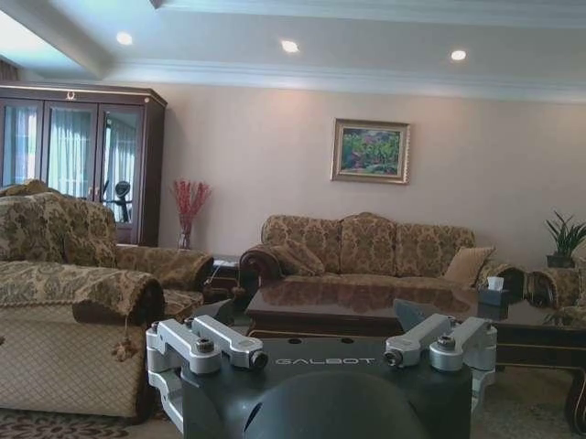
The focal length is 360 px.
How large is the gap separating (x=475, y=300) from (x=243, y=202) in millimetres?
2380

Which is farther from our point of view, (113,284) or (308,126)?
(308,126)

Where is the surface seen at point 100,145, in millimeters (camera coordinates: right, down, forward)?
(-1804, -737, 3316)

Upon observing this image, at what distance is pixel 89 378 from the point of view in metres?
1.487

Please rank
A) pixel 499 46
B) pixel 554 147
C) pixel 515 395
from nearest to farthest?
pixel 515 395
pixel 499 46
pixel 554 147

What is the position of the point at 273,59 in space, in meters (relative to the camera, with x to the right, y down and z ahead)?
(-0.214, -1.643, 3.560)

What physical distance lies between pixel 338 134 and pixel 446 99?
1181 mm

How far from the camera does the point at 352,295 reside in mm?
2060

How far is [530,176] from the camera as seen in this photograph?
12.135 feet

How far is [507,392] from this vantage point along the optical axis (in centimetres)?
204.0

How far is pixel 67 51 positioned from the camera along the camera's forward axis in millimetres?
3175

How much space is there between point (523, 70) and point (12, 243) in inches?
167.46

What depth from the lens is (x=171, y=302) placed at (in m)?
1.857

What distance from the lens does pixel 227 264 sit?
291.6 cm

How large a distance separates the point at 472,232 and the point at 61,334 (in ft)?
10.940

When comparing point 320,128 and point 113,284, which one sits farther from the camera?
point 320,128

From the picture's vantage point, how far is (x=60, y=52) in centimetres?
311.4

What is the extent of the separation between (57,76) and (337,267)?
11.514ft

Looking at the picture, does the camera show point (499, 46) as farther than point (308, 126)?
No

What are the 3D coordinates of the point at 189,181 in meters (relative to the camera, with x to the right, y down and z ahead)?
(-1.087, -0.453, 3.730)

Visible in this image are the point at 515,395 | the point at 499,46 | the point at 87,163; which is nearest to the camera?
the point at 515,395

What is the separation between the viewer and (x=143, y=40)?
3.286 m

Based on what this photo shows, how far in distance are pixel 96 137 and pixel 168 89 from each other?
89.4 cm
